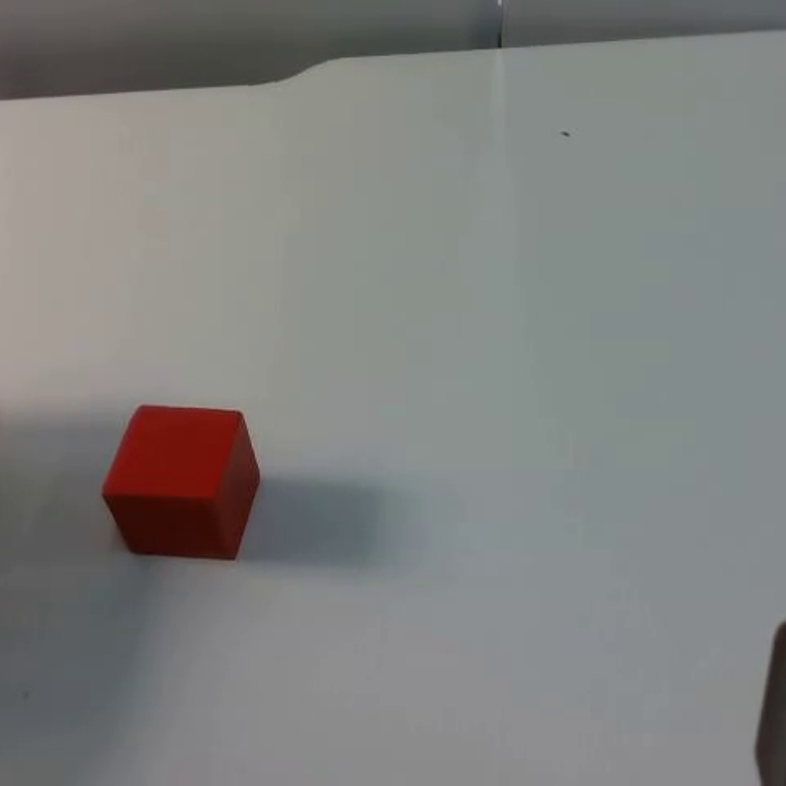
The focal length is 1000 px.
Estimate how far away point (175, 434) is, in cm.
44.6
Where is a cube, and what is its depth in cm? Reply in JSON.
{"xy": [180, 480], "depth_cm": 42.8}
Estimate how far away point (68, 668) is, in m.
0.424
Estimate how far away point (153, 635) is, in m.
0.433
